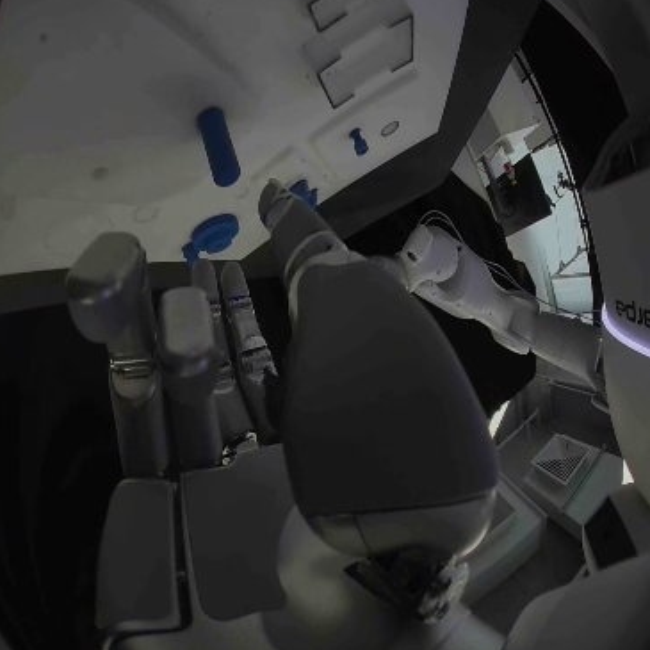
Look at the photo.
Estimate the real-world distance between point [358, 187] and point [435, 77]. (in cm) Digits only. Answer: 21.4
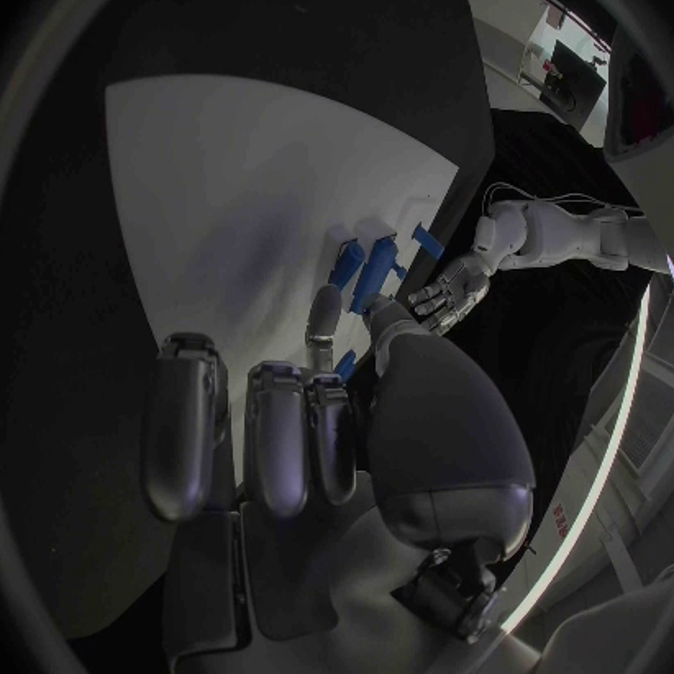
Estimate the real-world distance between point [353, 151] and point [240, 154]. (in cm) Digits only. Answer: 7.2
